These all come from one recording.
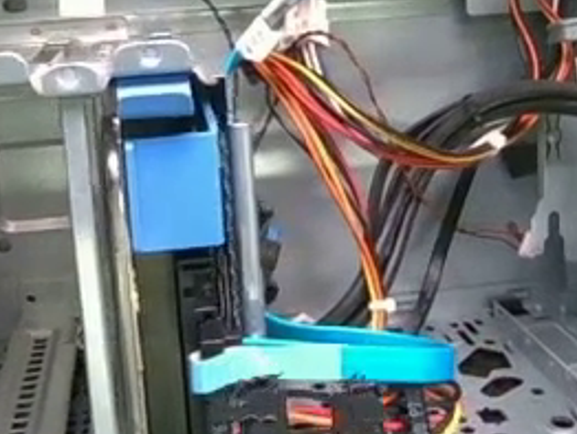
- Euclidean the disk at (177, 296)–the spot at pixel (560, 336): 0.217 m
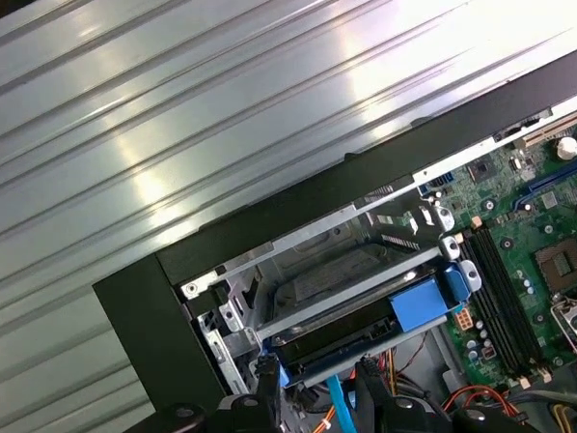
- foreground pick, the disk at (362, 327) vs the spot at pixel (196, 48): The disk at (362, 327)
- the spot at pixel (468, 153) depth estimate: 0.191 m
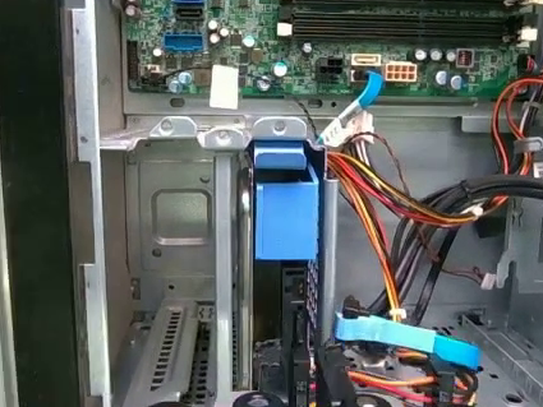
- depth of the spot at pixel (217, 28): 0.289 m
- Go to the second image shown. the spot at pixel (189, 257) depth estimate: 0.184 m
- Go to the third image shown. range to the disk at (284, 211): 0.170 m
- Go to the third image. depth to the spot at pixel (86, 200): 0.155 m
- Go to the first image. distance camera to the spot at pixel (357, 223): 0.302 m
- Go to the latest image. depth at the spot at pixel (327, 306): 0.186 m
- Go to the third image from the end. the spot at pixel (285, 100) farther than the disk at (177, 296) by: 0.085 m
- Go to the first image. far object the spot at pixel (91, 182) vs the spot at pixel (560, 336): The spot at pixel (560, 336)
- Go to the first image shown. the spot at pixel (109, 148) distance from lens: 0.204 m
